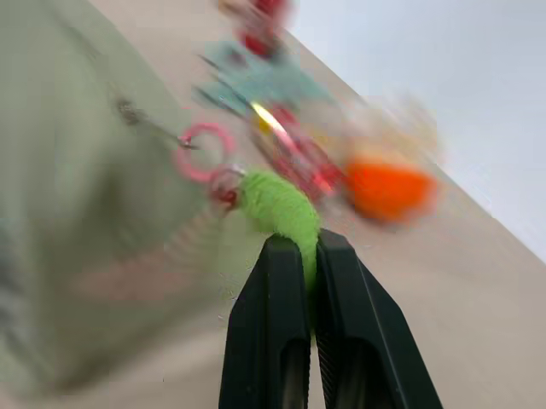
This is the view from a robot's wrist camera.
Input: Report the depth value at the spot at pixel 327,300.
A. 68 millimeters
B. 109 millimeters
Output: A.
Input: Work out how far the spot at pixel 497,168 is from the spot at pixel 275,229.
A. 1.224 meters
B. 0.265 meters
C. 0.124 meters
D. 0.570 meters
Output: D.
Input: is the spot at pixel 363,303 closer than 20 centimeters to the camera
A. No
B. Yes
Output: B.
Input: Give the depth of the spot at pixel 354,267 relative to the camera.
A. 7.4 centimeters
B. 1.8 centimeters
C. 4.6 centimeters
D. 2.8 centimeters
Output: A.
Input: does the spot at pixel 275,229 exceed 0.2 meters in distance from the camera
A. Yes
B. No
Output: B.
